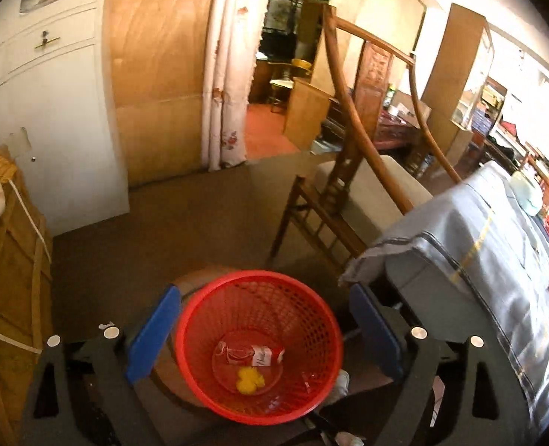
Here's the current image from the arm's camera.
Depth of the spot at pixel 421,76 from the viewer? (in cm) Looks like 171.2 centimeters.
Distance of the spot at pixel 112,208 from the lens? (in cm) It's about 94.9 centimeters away.
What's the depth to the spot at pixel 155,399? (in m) About 0.520 meters.
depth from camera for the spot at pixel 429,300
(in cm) 20.1 centimeters or so.
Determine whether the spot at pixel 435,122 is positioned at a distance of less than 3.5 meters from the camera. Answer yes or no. yes
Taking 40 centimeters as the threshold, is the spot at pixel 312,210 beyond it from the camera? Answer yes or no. yes
